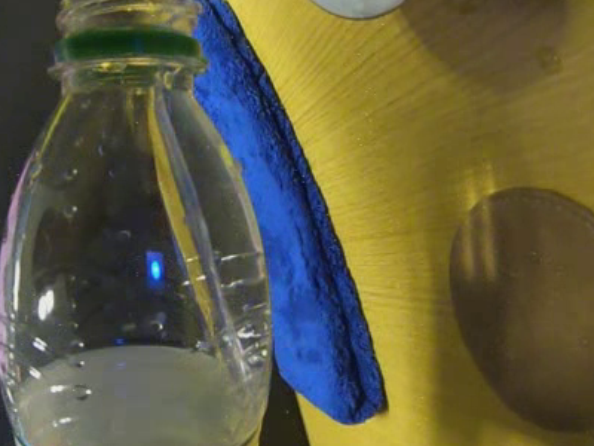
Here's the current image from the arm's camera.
Tell me which of point (305, 335) and point (11, 298) is more distant from the lens.
[1] point (11, 298)
[2] point (305, 335)
Answer: 2
Tell me which of point (472, 220) and point (89, 73) is more distant from the lens.
[1] point (472, 220)
[2] point (89, 73)
Answer: 1
depth of point (60, 366)
[1] 7.5 centimeters
[2] 16.0 centimeters
Answer: 1
